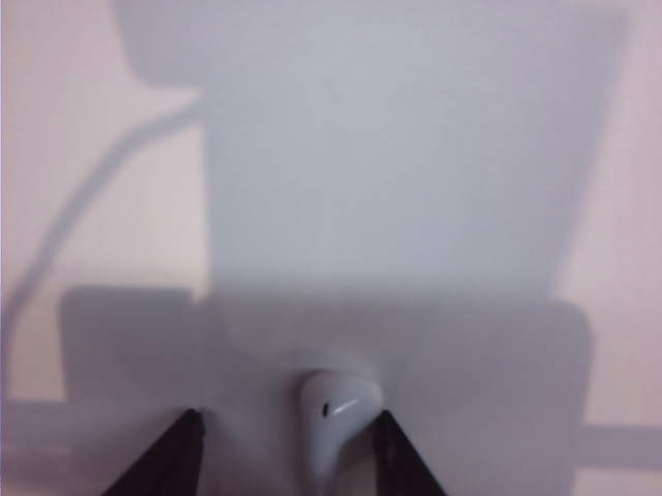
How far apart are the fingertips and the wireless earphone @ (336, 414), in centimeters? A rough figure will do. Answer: 1 centimeter
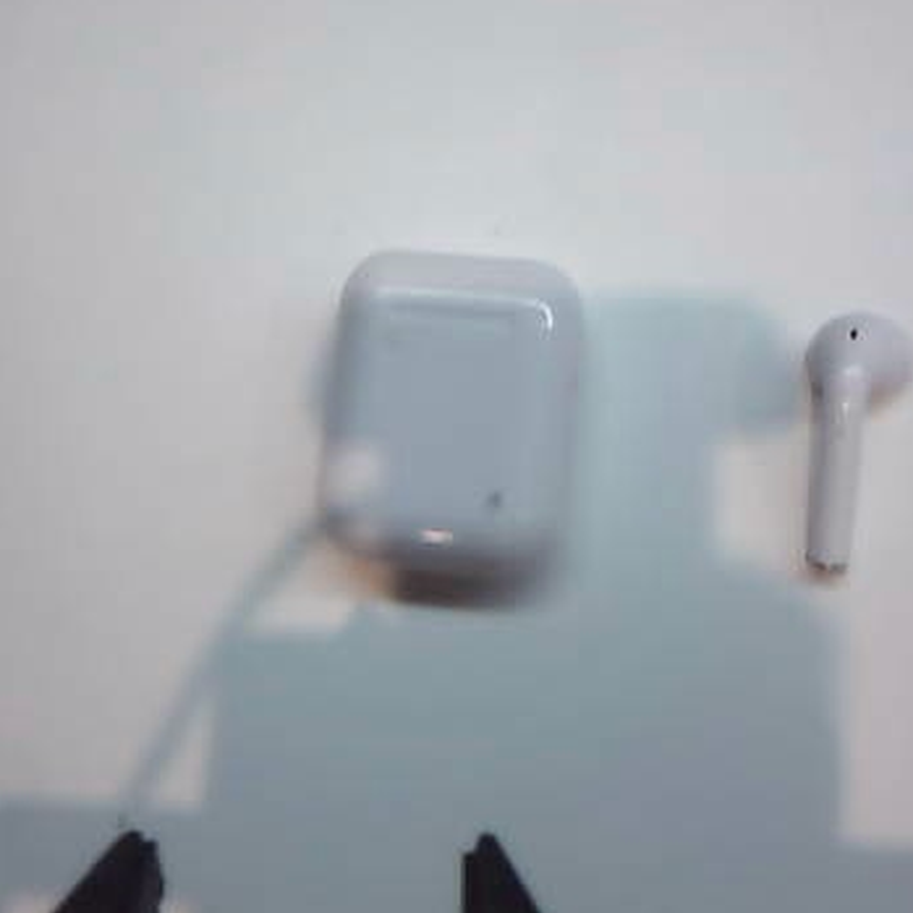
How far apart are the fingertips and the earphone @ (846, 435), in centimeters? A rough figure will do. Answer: 14 centimeters
